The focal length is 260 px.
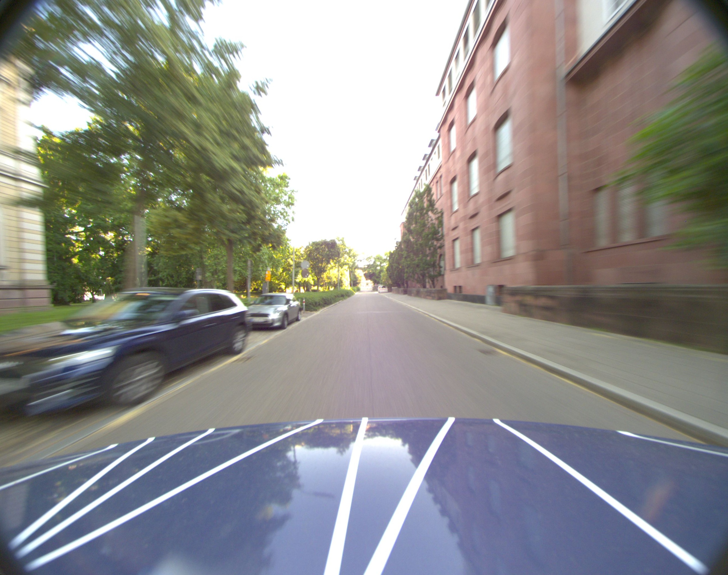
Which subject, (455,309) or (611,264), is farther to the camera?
(455,309)

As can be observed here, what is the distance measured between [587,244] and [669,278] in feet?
10.7

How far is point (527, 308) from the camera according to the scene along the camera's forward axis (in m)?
9.20

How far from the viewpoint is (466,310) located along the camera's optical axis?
45.4 ft

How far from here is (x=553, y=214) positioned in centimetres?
1018

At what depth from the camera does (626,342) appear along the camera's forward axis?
224 inches

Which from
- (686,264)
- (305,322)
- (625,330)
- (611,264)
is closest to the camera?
(625,330)

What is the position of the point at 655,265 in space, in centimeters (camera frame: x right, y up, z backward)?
(873, 75, -770)

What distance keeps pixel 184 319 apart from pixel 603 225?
13.8 m

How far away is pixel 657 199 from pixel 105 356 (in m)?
8.77

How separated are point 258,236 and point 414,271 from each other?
831 inches

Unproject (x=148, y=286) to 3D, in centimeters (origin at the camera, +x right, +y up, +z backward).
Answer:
(-3768, 60, -4442)

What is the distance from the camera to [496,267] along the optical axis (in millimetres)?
13239

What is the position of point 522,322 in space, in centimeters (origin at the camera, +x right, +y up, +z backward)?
(562, -113, -913)

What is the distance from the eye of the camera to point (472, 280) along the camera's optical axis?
16321 mm

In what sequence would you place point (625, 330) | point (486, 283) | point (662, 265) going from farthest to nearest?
point (486, 283) > point (662, 265) > point (625, 330)

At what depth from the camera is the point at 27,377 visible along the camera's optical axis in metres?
2.82

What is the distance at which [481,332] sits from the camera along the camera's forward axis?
812cm

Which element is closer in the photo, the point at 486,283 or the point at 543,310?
the point at 543,310

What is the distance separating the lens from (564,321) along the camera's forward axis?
7475 millimetres

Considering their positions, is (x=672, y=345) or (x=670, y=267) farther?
(x=670, y=267)

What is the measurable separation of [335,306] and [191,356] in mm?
19404

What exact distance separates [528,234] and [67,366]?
43.0ft
